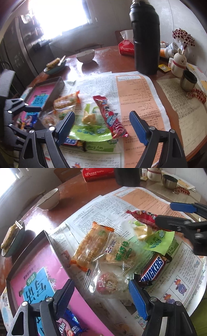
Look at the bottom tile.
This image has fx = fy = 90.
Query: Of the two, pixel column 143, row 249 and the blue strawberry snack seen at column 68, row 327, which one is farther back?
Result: Pixel column 143, row 249 sits farther back.
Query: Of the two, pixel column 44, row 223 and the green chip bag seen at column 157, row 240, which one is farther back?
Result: Pixel column 44, row 223 sits farther back.
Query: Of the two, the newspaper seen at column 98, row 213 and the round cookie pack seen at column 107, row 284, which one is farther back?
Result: The newspaper sits farther back.
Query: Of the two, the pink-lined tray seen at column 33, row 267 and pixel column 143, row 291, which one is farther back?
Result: The pink-lined tray seen at column 33, row 267 sits farther back.
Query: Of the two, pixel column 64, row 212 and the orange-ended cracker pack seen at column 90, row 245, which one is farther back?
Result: Pixel column 64, row 212 sits farther back.
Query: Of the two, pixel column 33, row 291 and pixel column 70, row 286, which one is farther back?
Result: Pixel column 33, row 291 sits farther back.
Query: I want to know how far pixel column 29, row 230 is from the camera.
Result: The depth is 29.8cm.
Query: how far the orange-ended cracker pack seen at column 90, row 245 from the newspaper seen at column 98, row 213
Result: Approximately 10.9cm.
